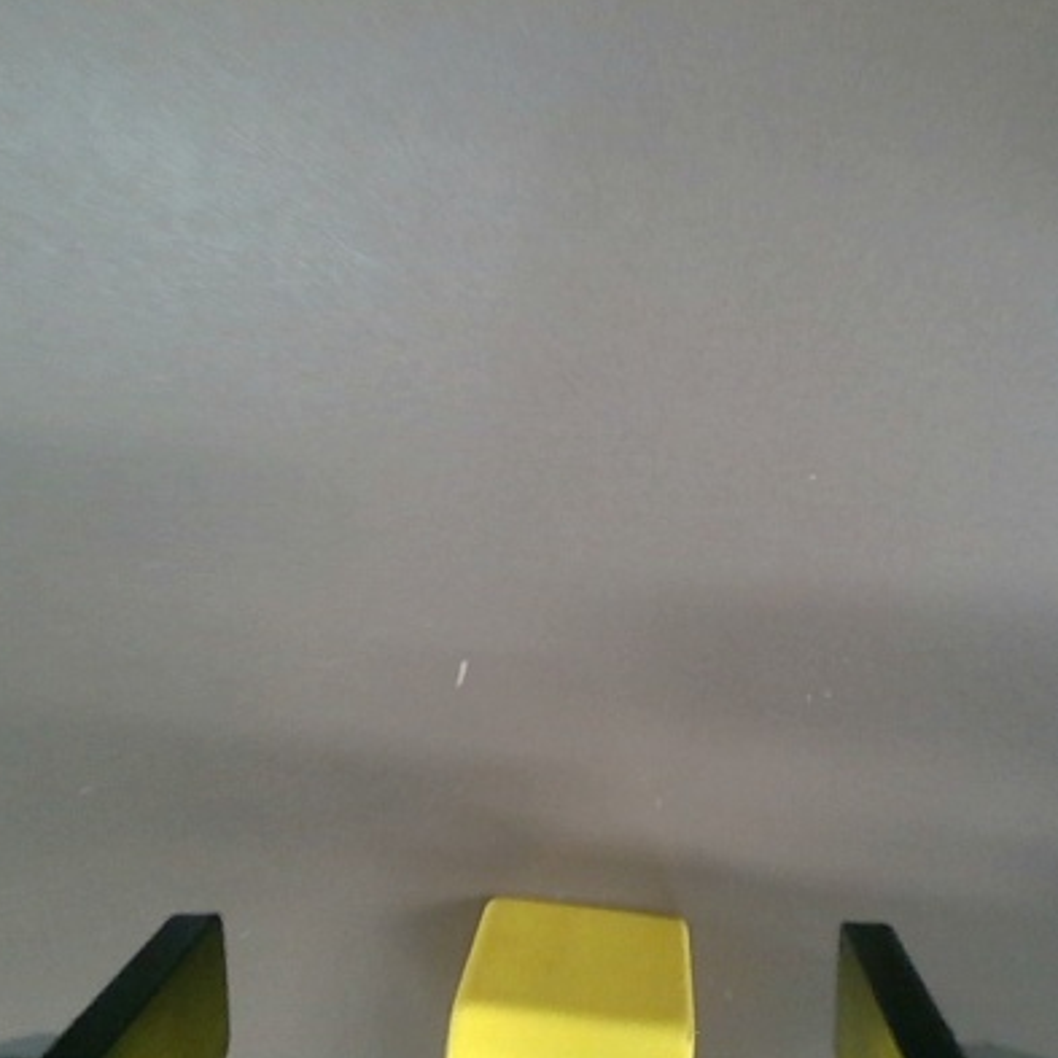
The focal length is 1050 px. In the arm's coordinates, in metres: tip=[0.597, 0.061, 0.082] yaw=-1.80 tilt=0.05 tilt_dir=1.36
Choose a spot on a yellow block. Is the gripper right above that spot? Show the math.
Yellow block: pixel (569, 1035)
Where the gripper would land: (576, 781)
Offset right in the picture ≈ 0.000 m
Offset up in the picture ≈ -0.037 m
Picture right, in the arm's axes = (cos(yaw), sin(yaw)) = (cos(-1.80), sin(-1.80)) = (-0.227, -0.974)
Picture up, in the arm's axes = (-sin(yaw), cos(yaw)) = (0.974, -0.227)
Move = offset right × picture right + offset up × picture up = 0.000 × (-0.227, -0.974) + (-0.037) × (0.974, -0.227) = (-0.036, 0.008) m
Target = tip + move = (0.597, 0.061) + (-0.036, 0.008) = (0.561, 0.069) m
Length of the move = √((-0.036)² + 0.008²) = 0.037 m
Lined up (within 0.02 m)? 0.037 ≥ 0.02, so no
